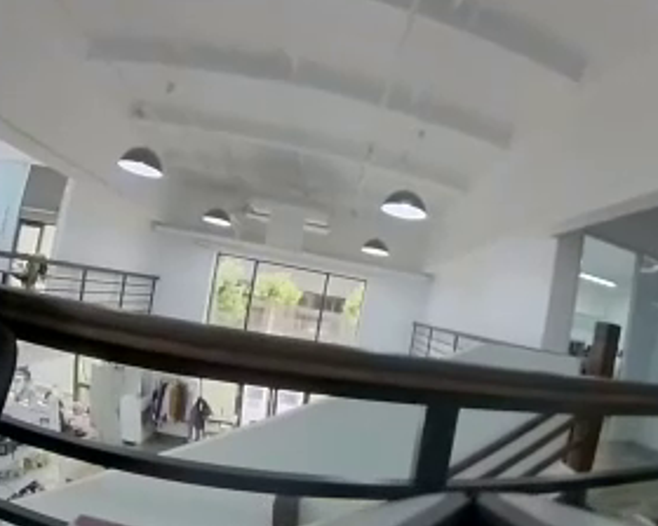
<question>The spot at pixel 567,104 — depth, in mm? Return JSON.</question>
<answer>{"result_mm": 2844}</answer>
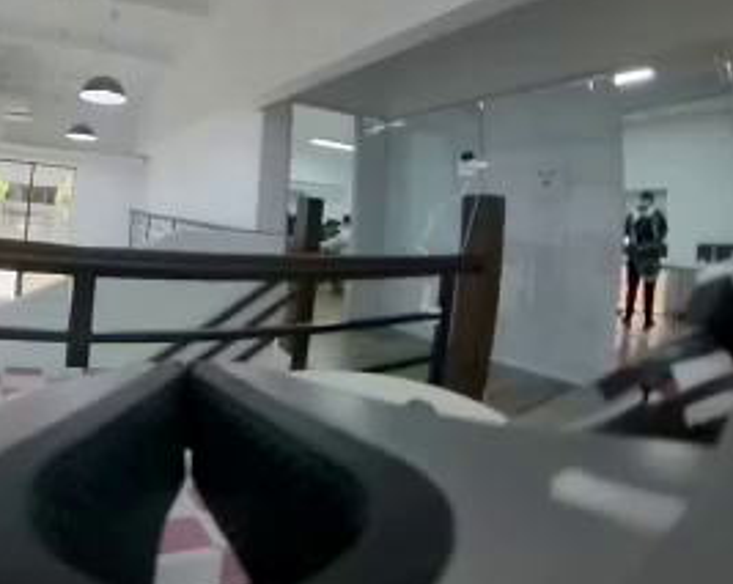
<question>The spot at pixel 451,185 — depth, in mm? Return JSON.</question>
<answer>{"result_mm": 4494}</answer>
